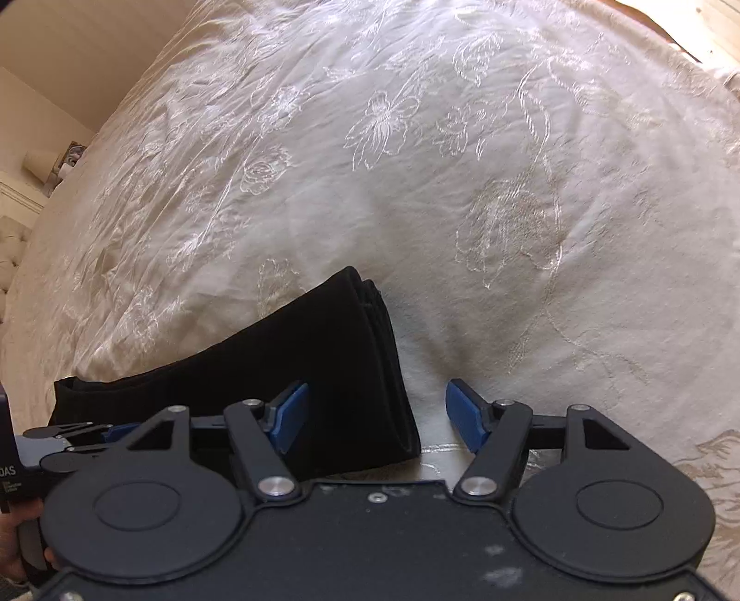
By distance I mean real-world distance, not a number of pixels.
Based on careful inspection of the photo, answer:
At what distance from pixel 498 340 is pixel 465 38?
0.236 meters

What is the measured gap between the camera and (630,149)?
0.121 m

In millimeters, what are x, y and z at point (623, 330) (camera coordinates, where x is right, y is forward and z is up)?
(88, 103, -9)

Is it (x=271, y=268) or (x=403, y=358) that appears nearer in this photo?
(x=403, y=358)

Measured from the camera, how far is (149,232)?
0.373 m

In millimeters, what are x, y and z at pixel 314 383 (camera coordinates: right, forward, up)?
(-31, 161, -37)

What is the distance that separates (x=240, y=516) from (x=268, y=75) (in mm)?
496

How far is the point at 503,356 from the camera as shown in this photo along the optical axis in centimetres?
13.2

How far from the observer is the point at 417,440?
5.43 inches

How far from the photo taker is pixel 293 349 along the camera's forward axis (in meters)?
0.172

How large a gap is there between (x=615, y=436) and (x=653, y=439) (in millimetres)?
42

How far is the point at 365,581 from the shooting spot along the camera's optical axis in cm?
3.6

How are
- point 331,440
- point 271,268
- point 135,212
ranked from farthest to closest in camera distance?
point 135,212 → point 271,268 → point 331,440

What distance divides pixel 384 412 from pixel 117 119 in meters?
1.581

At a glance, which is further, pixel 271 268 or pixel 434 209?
pixel 271 268

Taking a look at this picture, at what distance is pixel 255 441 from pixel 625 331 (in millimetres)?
124

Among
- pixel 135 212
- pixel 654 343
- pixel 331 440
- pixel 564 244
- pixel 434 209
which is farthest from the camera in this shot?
pixel 135 212

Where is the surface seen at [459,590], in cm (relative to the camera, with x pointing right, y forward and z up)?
(1.1, 3.4, -3.9)

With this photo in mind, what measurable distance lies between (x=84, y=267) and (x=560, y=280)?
0.758 metres

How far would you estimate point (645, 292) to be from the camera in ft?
0.333

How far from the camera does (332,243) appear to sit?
21.4cm

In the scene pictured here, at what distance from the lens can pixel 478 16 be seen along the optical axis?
22.3cm

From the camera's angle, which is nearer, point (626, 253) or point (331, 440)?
point (626, 253)
